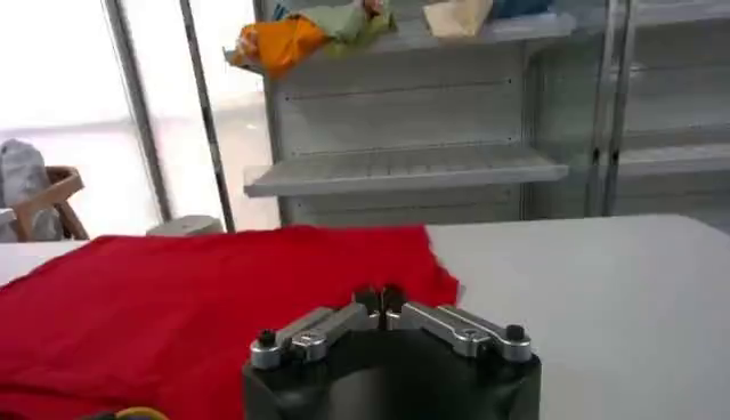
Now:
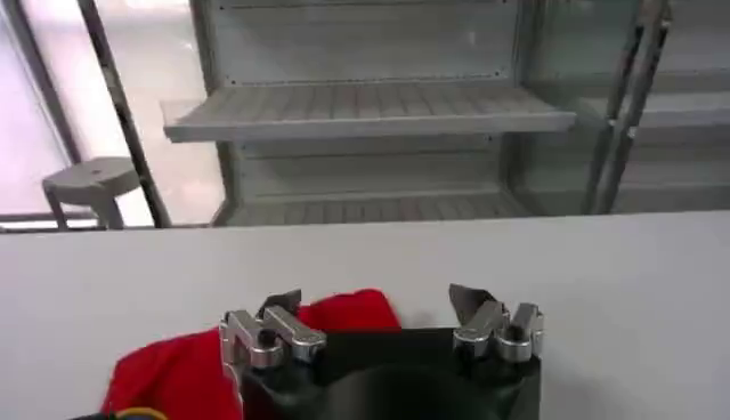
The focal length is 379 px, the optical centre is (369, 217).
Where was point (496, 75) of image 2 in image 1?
[509, 140]
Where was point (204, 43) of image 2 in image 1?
[272, 125]
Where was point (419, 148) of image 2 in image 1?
[446, 202]
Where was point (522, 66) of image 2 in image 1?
[531, 131]
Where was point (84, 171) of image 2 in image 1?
[176, 226]
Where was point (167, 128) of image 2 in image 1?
[246, 187]
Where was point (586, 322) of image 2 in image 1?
[493, 263]
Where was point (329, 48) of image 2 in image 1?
[369, 124]
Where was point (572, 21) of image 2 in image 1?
[562, 94]
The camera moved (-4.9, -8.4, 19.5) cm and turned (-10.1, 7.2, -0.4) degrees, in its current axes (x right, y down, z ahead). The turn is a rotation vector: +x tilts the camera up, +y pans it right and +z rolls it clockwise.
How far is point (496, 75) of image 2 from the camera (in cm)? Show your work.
In image 1: (509, 140)
Lens distortion: small
Without the rotation = (509, 140) rotated by (10.1, -7.2, 0.4) degrees = (463, 72)
Shift in x = 463 - 496 = -33 px
Pixels from centre = 463 - 369 = 94 px
Depth = (focal length · move right - pixels from centre · move ahead) / shift = (379 · (-4.9) - 94 · 19.5) / (-33) = (-1857.1 - 1833) / (-33) = -3690.1 / (-33) = 111.8 cm
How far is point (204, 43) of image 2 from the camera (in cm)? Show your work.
In image 1: (272, 125)
Lens distortion: small
Without the rotation = (272, 125) rotated by (10.1, -7.2, 0.4) degrees = (212, 43)
Shift in x = 212 - 204 = 8 px, too small to triangulate
Estimated depth ≈ 105.4 cm
